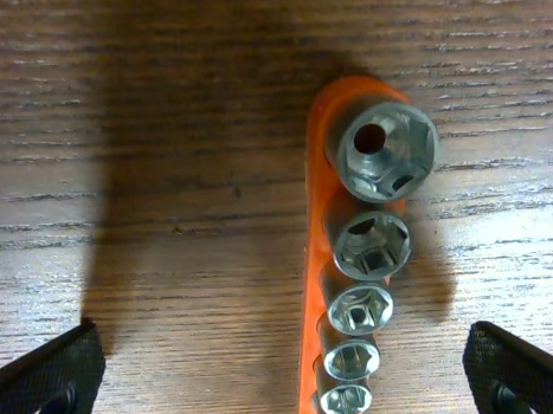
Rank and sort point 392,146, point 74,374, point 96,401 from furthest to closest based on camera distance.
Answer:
1. point 96,401
2. point 74,374
3. point 392,146

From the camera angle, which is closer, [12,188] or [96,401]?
[12,188]

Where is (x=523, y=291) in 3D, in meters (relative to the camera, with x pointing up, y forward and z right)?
(-0.022, 0.098, 0.065)

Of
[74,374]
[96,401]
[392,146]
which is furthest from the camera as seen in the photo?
[96,401]

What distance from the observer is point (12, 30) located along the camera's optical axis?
0.220 feet

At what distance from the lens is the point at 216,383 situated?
10.8 cm

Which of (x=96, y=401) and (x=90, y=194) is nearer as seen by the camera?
(x=90, y=194)

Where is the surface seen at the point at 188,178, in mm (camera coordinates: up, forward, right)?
(6, 80, -18)

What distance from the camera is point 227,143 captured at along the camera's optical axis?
0.255ft

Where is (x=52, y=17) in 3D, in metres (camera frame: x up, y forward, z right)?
(0.033, 0.066, -0.038)

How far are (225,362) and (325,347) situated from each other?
38mm

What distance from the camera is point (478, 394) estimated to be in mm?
88

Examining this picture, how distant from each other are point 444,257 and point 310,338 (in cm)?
3.8

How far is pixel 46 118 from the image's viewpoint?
0.074 metres

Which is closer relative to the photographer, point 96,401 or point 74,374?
point 74,374

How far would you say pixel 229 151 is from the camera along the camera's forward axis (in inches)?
3.09

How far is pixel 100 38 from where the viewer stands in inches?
2.69

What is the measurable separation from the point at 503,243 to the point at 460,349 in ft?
0.117

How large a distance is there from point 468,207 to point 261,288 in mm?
52

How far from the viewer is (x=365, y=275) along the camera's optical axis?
0.219ft

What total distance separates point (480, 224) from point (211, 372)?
80 millimetres

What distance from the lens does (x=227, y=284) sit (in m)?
0.093

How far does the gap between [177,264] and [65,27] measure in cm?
5.2
